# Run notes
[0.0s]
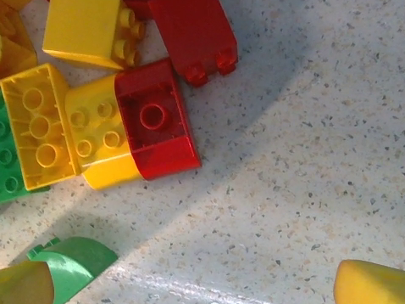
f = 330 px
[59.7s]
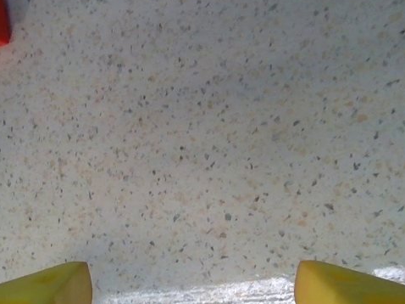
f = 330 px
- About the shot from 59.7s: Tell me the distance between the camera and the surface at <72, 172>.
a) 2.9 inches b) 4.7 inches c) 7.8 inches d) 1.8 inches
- c) 7.8 inches
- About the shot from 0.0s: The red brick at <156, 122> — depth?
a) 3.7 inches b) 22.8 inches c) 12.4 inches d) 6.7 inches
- d) 6.7 inches
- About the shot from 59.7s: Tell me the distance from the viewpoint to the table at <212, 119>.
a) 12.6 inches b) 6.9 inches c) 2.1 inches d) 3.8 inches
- b) 6.9 inches
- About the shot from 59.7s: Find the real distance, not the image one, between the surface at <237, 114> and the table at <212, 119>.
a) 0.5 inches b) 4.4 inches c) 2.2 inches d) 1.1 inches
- a) 0.5 inches
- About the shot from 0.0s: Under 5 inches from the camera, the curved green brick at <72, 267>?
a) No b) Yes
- a) No
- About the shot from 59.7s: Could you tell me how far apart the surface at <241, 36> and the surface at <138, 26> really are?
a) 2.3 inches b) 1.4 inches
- a) 2.3 inches
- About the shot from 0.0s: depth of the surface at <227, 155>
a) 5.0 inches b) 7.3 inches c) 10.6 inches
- b) 7.3 inches
